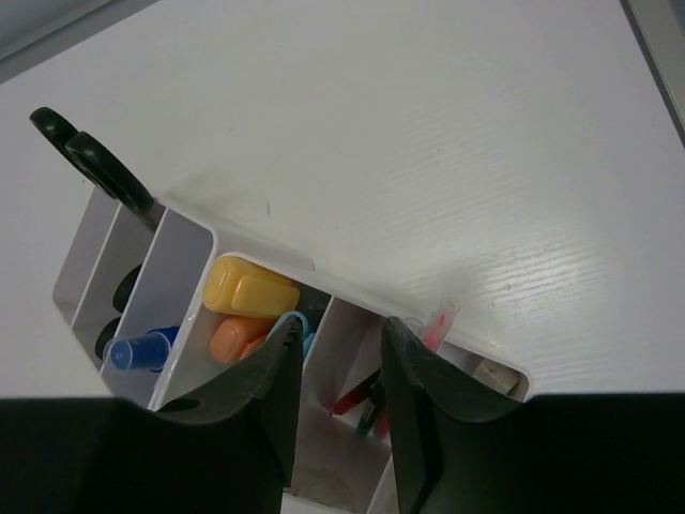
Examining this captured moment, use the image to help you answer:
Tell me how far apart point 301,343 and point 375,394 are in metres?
0.10

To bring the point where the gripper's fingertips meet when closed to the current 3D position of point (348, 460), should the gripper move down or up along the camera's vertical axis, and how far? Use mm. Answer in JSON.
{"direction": "down", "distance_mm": 89}

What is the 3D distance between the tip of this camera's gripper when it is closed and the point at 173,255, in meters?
0.11

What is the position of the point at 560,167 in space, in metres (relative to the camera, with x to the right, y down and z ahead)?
(0.137, -0.059, 0.269)

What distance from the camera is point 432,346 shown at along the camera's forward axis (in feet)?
0.60

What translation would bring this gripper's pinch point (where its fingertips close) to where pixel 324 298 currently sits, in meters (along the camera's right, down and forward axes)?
(-0.009, -0.006, 0.047)

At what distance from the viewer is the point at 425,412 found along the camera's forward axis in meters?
0.07

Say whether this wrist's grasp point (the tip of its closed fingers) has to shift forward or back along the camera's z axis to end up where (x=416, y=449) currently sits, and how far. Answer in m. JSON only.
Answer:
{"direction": "back", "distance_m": 0.065}

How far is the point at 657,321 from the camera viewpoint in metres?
0.25

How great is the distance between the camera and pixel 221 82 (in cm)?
33.8

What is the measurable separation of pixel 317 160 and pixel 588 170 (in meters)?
0.18

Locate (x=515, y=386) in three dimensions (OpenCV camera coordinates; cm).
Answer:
(8.7, 6.6, 21.8)

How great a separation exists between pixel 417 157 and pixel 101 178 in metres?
0.19

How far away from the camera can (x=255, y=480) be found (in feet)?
0.25

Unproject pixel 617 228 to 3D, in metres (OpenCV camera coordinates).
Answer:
(0.166, -0.019, 0.258)

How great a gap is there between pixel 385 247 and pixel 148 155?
0.710 feet

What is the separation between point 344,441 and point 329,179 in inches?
6.99

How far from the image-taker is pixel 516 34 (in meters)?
0.28

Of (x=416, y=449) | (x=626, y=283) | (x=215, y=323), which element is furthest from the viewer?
(x=626, y=283)

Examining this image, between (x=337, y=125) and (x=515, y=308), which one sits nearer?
(x=515, y=308)

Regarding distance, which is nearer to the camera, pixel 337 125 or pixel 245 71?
pixel 337 125

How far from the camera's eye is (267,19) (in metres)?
0.33

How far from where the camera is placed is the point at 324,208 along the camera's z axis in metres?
0.31

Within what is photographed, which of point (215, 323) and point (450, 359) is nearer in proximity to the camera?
point (215, 323)

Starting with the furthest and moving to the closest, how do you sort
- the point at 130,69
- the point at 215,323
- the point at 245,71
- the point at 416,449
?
1. the point at 130,69
2. the point at 245,71
3. the point at 215,323
4. the point at 416,449

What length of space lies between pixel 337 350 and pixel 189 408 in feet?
0.52

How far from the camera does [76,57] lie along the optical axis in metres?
0.38
